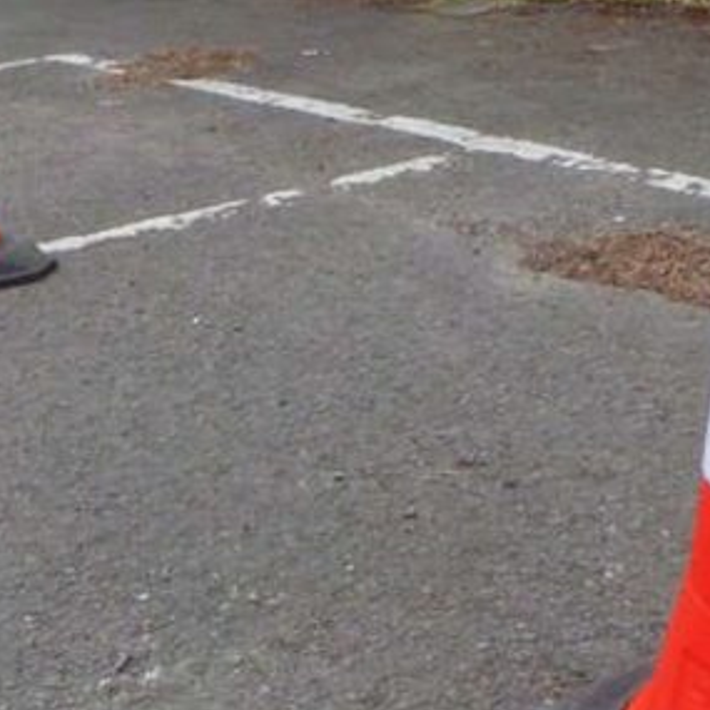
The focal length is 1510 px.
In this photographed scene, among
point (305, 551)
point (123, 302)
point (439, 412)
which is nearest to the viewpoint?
point (305, 551)

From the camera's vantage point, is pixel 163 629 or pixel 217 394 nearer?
pixel 163 629

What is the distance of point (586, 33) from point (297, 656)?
19.7 ft

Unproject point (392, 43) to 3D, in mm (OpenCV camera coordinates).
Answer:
(196, -1652, 8059)

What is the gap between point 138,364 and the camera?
3.67 metres

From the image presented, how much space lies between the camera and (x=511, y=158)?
5.46 m

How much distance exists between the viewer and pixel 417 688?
90.5 inches

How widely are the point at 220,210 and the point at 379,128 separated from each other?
1262 mm

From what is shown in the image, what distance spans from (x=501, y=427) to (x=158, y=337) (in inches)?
41.4

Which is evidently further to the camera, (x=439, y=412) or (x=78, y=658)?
(x=439, y=412)

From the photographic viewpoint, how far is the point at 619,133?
5.75 metres

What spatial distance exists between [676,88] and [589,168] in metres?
1.36

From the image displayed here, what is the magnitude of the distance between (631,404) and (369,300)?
3.20ft

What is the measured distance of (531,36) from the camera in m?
7.92

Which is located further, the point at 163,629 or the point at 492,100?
the point at 492,100

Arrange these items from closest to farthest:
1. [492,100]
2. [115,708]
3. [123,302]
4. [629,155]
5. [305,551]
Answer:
[115,708], [305,551], [123,302], [629,155], [492,100]

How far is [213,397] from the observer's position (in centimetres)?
346

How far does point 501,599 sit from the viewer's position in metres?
2.54

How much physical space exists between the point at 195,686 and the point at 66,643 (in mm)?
258

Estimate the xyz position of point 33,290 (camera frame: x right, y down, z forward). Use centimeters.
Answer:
(-92, -18, 427)

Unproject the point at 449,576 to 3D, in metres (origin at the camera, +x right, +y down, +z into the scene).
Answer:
(0.16, 0.38, 2.62)

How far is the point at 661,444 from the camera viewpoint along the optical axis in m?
3.11

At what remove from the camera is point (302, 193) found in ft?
17.0
